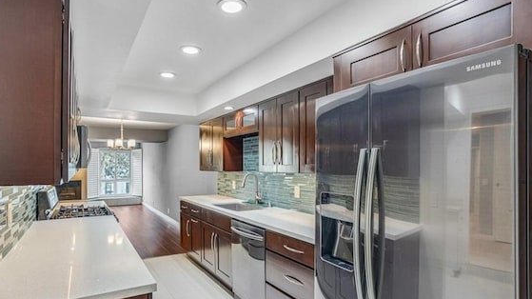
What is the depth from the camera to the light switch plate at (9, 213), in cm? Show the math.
Edges: (9, 201), (9, 225)
True size across the line of sight ≈ 14.0 cm
Apparent size = 225 - 201 = 24 px
Focal length ≈ 290 px
Distance from the camera = focal length · true size / apparent size = 290 · 14.0 / 24 = 169.2 cm
